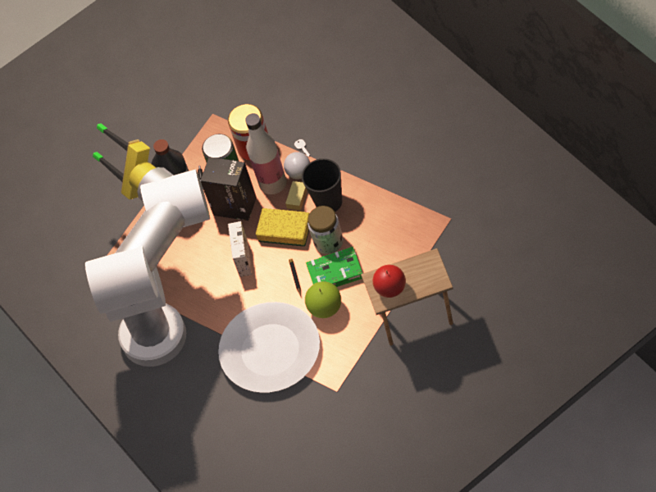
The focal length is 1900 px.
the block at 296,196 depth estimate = 3.9 m
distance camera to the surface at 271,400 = 3.7 m
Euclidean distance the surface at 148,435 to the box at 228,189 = 0.5 m
